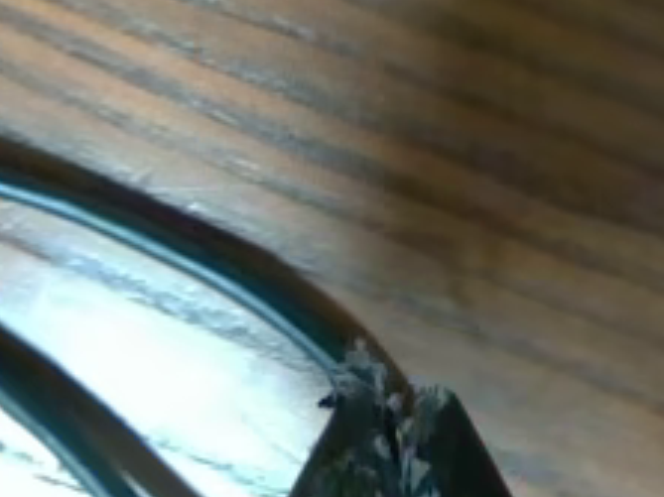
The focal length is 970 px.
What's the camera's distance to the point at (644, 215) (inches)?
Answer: 4.8 inches
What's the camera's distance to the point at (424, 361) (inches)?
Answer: 5.0 inches
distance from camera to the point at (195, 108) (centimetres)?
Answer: 12.3 centimetres
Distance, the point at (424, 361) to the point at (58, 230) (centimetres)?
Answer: 5.1 centimetres
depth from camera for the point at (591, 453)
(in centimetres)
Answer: 12.8 centimetres
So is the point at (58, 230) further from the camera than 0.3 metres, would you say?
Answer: nope
